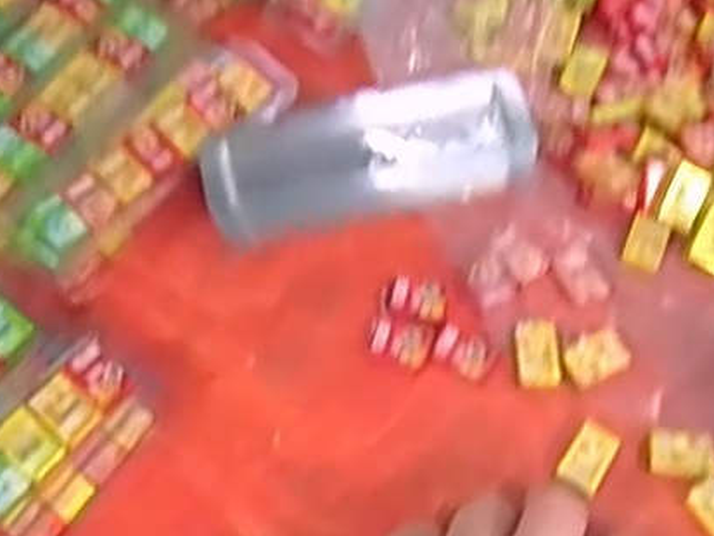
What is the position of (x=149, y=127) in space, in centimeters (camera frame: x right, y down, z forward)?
(-9.2, -6.2, 43.0)

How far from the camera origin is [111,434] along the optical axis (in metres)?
0.389

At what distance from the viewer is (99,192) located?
0.412 meters

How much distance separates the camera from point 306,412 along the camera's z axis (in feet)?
1.319

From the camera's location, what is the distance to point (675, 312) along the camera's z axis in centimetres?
41.4

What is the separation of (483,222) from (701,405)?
12.0 cm

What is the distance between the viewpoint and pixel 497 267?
0.421m

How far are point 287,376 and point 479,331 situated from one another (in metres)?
0.083

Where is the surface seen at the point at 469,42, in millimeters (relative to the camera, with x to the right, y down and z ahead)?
(53, -107, 457)

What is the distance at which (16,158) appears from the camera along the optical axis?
42.2 cm

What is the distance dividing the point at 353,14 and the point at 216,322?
0.166 m

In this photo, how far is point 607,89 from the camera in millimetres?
461

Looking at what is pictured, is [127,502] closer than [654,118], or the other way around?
[127,502]

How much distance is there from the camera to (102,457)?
1.270ft

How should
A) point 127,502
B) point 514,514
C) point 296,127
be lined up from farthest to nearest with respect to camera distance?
point 296,127, point 127,502, point 514,514

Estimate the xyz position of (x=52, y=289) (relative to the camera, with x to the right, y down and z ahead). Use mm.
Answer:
(-134, 10, 432)

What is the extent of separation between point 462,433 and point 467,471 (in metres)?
0.015

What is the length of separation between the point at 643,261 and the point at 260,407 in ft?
0.583

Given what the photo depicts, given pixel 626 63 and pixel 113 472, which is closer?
pixel 113 472

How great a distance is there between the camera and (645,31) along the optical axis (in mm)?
470

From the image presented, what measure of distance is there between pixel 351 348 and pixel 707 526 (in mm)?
157

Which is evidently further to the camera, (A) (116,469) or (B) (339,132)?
(B) (339,132)

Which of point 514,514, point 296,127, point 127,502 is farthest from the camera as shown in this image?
point 296,127
